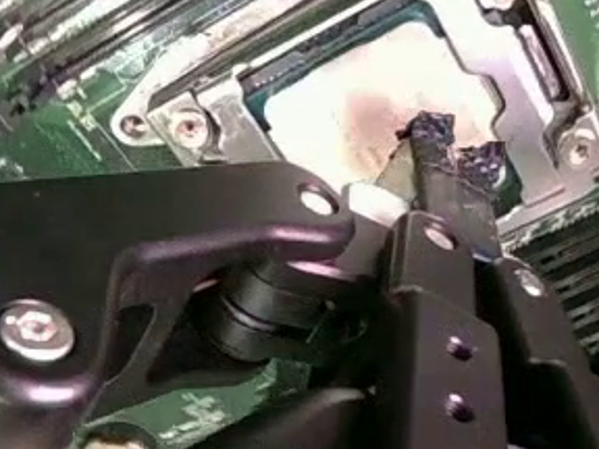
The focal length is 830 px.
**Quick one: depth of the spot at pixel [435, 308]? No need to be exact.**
10 centimeters.

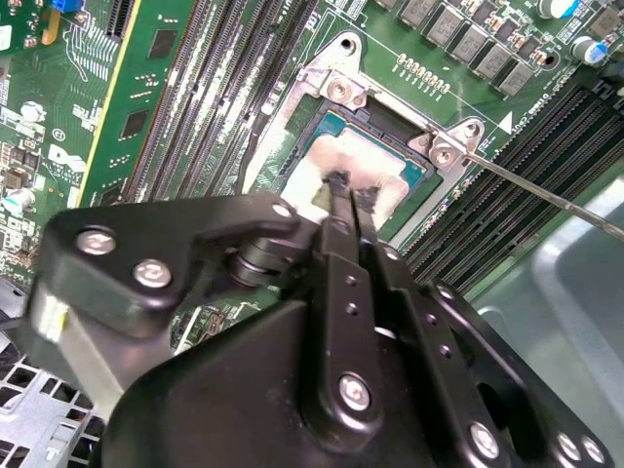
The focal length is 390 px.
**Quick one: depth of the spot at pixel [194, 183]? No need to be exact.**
16 centimeters.

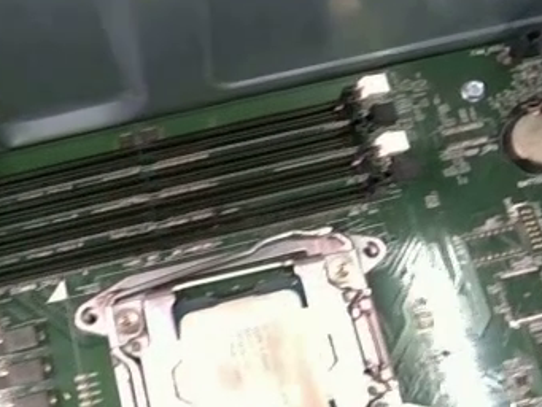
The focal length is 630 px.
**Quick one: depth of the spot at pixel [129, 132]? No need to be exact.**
22 centimeters.

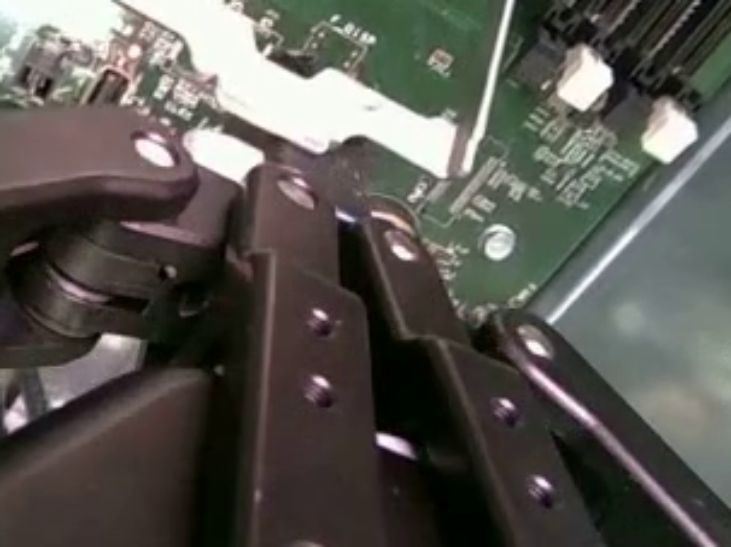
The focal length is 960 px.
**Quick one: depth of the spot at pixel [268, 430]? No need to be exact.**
8 centimeters.

